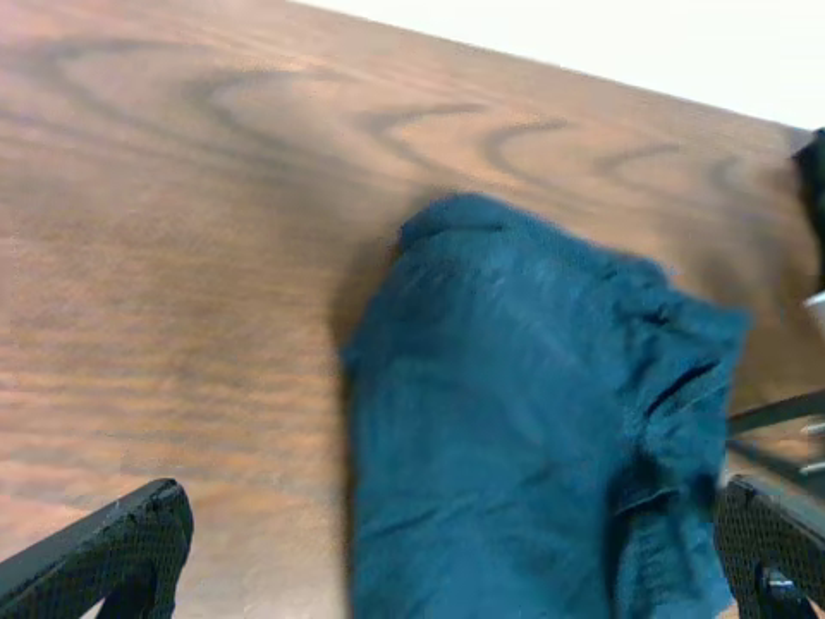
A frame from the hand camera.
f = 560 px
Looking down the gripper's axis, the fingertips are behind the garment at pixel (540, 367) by 21.8 centimeters.
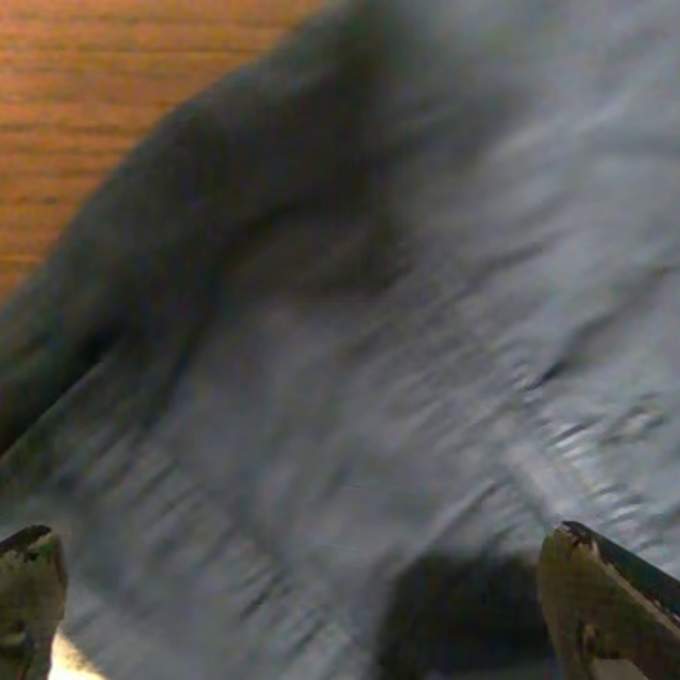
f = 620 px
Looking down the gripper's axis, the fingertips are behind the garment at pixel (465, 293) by 7.5 centimeters.
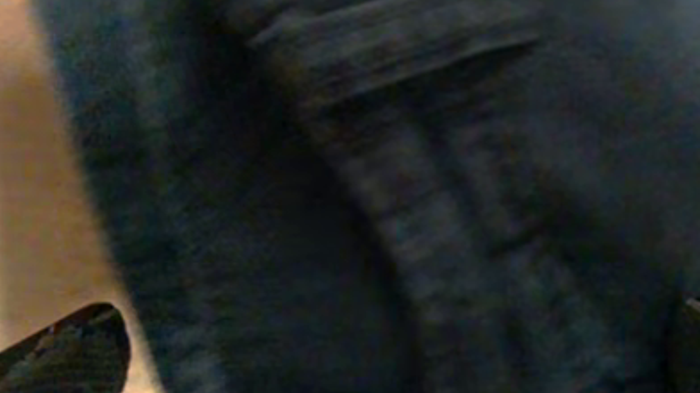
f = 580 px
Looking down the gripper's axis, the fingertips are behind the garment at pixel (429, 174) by 3.4 centimeters.
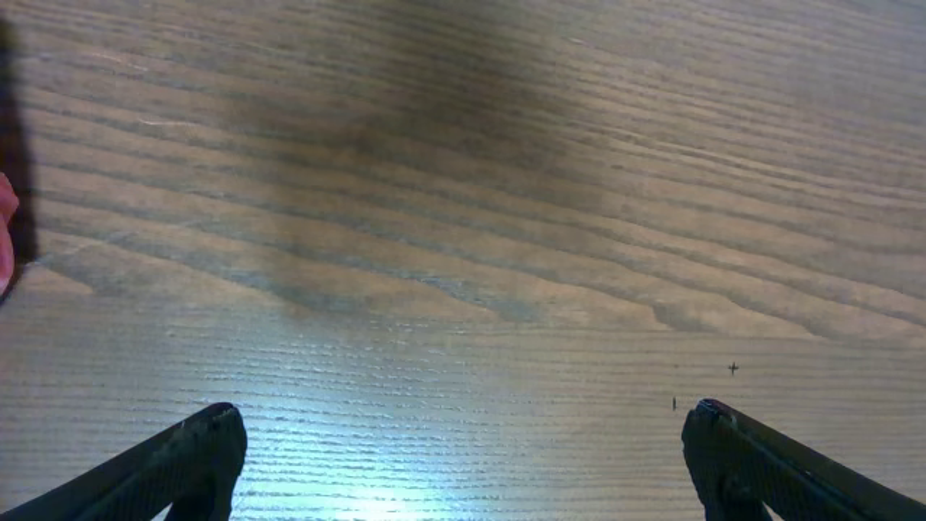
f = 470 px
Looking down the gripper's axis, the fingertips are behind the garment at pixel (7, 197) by 8.6 centimeters.
